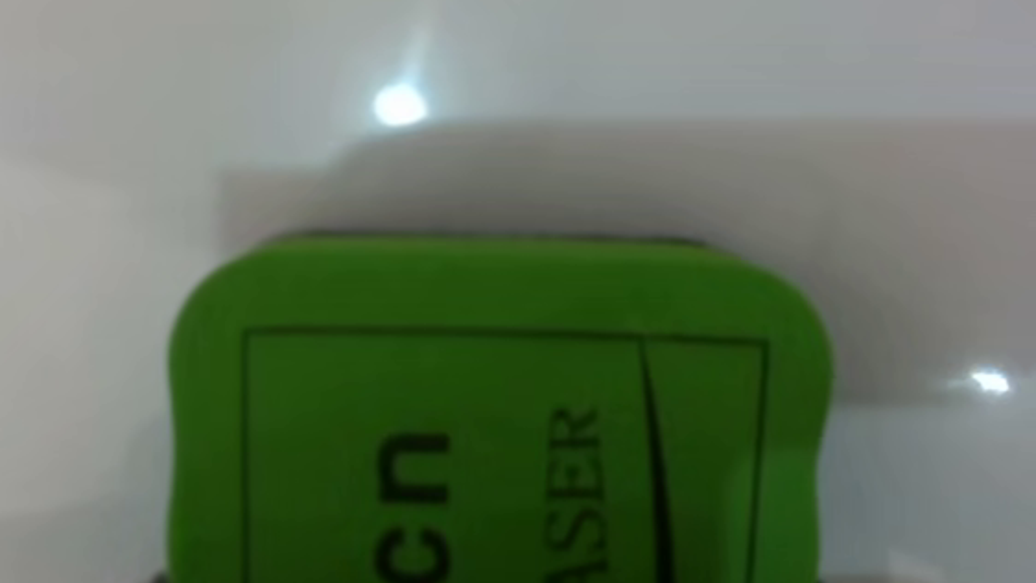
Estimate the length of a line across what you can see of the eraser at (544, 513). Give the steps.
Real size: about 5.5 cm
Endpoints: (172, 513), (817, 513)
Apparent size = 817 - 172 = 645 px
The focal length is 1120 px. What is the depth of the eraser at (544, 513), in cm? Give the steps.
Distance from the camera = focal length * real size / apparent size = 1120 * 5.5 / 645 = 9.6 cm
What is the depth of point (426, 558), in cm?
9.7
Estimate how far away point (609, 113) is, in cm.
11.2
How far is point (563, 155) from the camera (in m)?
0.113
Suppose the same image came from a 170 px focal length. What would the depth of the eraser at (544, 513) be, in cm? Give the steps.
Distance from the camera = focal length * real size / apparent size = 170 * 5.5 / 645 = 1.4 cm
